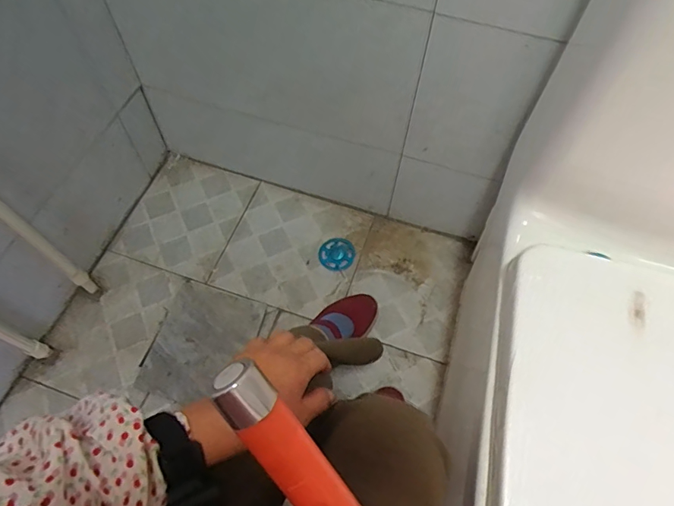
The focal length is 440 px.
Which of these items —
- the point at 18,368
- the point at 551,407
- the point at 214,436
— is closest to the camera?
the point at 214,436

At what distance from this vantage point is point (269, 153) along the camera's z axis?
1060 millimetres

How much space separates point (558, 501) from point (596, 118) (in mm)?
433

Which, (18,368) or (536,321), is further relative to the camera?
(18,368)

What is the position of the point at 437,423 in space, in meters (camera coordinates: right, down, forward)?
(0.190, 0.322, 0.838)

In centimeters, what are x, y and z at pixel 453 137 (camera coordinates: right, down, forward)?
(21.2, -21.0, 80.8)

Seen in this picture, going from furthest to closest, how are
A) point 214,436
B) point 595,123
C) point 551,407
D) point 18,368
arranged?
point 18,368
point 595,123
point 551,407
point 214,436

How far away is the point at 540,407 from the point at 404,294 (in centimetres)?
52.9

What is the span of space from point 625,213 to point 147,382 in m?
0.88

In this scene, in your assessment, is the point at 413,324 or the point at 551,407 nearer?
the point at 551,407

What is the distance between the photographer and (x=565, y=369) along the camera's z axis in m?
0.47

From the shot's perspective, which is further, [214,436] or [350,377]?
[350,377]

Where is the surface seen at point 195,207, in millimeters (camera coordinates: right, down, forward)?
(-325, -105, 1016)

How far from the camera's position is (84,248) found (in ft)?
3.16

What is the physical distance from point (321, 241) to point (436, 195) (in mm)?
274

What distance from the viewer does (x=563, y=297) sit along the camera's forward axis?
19.57 inches

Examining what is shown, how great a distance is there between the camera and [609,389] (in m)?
0.46

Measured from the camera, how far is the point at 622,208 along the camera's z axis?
1.991ft

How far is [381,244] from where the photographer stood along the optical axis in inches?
40.67

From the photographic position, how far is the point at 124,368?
3.040 feet

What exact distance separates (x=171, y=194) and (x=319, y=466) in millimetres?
882

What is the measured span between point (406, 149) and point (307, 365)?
0.55 metres

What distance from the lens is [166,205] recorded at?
1.00 m
